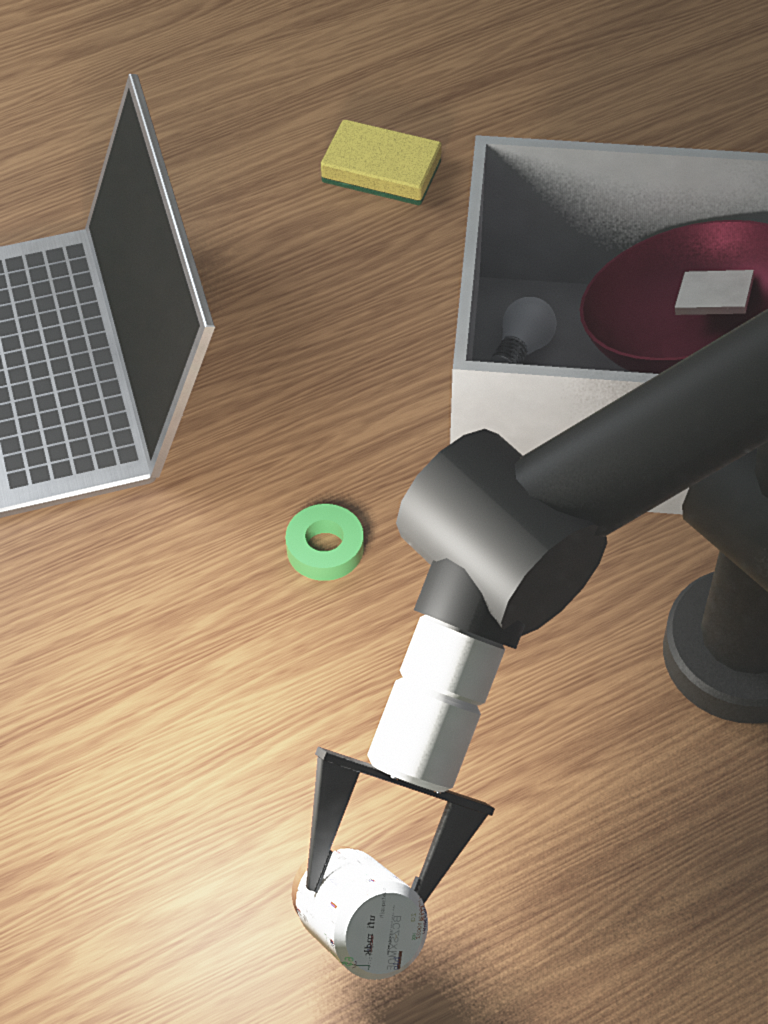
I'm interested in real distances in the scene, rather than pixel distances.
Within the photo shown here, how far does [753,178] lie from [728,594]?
410mm

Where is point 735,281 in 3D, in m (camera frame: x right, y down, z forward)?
(0.301, -0.198, 1.600)

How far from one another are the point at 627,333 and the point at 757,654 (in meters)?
0.335

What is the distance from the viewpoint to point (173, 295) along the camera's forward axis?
152.3 cm

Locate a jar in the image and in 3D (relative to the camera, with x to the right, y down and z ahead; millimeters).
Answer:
[362, 915], at (-14, 260, 1205)

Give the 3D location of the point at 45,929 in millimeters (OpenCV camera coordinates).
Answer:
(-248, 305, 1365)

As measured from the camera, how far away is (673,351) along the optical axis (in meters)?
1.596

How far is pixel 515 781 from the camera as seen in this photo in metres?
1.431

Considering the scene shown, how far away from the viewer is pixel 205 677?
1.487m

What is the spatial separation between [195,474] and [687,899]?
549 mm

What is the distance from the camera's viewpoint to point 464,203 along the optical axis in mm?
1786

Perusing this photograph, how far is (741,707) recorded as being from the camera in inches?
56.50

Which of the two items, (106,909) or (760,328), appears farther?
(106,909)

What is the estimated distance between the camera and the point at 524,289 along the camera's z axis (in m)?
1.718

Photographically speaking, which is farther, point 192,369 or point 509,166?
point 509,166

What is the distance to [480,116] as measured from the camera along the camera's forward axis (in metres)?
1.855

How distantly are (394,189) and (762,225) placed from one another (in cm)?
36.7

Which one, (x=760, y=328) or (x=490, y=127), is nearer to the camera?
(x=760, y=328)
